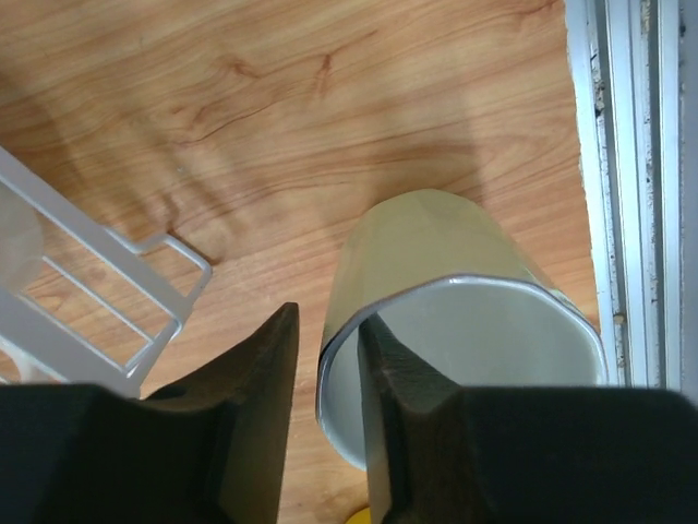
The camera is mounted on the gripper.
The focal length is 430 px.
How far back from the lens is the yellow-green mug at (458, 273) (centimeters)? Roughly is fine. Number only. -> 10
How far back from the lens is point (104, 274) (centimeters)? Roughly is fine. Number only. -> 24
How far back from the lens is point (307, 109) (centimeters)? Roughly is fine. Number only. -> 20
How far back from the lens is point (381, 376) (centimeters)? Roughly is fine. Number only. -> 9
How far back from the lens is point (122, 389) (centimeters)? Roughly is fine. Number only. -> 14
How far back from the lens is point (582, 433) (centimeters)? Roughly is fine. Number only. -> 3
